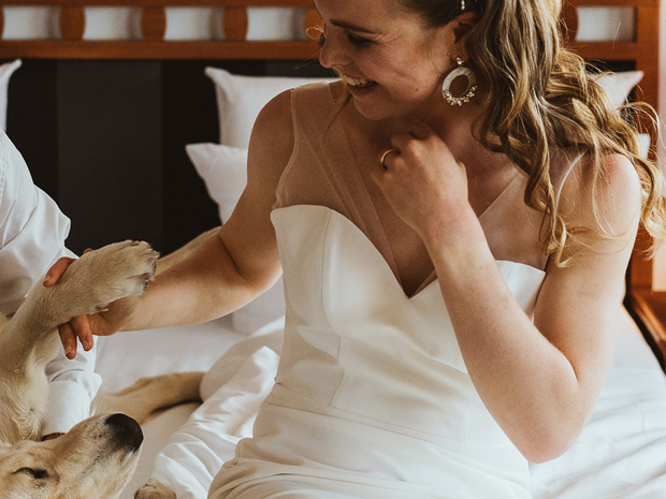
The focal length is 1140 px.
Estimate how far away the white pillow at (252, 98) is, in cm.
288.1
